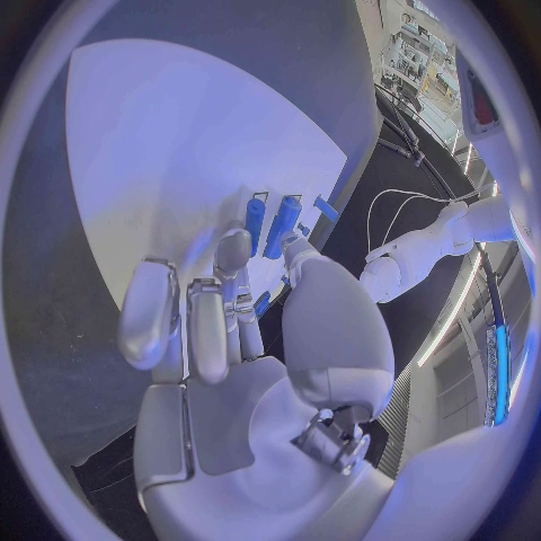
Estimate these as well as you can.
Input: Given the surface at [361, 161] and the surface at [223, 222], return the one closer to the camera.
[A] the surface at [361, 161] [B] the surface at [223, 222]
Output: B
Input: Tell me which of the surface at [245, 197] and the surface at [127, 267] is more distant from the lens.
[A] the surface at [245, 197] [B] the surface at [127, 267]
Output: A
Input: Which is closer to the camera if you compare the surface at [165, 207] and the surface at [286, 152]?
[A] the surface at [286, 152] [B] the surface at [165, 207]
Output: B
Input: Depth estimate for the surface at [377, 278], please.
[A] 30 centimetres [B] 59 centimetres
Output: A
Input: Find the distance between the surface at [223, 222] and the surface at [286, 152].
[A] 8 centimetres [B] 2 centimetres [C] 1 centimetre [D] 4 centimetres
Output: A
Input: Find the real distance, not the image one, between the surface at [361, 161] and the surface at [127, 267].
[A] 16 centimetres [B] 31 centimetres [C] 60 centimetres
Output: C
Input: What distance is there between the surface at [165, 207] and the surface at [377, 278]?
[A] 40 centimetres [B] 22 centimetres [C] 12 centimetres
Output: A
